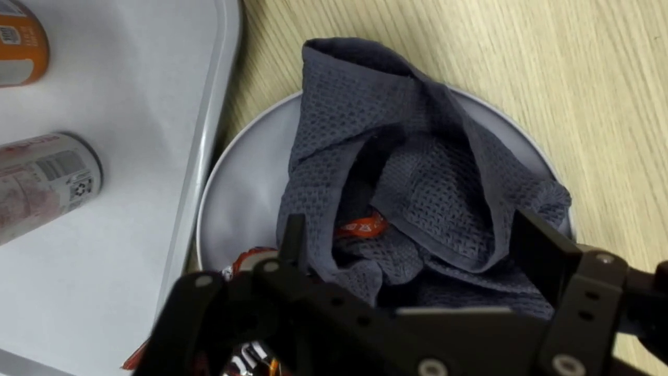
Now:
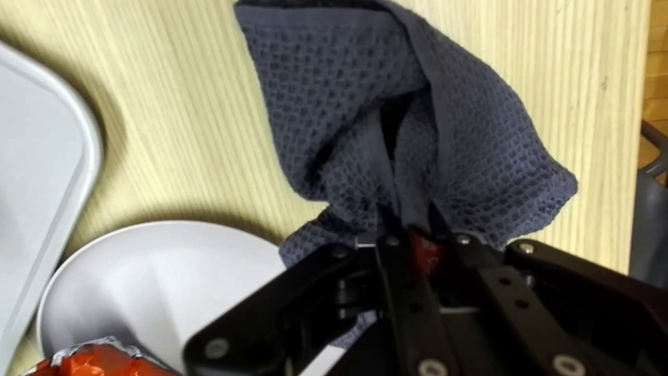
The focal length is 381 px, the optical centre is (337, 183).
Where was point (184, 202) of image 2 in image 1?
hidden
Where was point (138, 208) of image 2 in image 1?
[283, 86]
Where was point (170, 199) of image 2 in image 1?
hidden
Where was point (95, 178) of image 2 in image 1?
[237, 45]
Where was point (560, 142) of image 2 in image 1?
out of view
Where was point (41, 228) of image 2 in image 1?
[186, 135]
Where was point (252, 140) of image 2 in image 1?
out of view
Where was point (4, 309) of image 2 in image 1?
[161, 243]
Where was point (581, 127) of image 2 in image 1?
out of view
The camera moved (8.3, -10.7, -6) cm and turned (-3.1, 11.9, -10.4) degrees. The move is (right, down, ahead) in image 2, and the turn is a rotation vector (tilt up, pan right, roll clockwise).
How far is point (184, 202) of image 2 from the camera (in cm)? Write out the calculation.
Match in image 1: hidden, so can't triangulate
Depth by eye ≈ 29.9 cm
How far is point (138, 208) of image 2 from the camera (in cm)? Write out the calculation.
Match in image 1: (283, 86)
Lens distortion: small
With the camera's turn undone = (283, 86) rotated by (3.1, -11.9, 10.4) degrees = (220, 42)
Shift in y = 42 − 208 = -166 px
Pixels from centre = 42 − 183 = -141 px
Depth = (focal length × move down − pixels from centre × move ahead) ÷ shift = (381 × (-10.7) − (-141) × (-6)) ÷ (-166) = (-4076.7 − 846) ÷ (-166) = -4922.7 ÷ (-166) = 29.7 cm
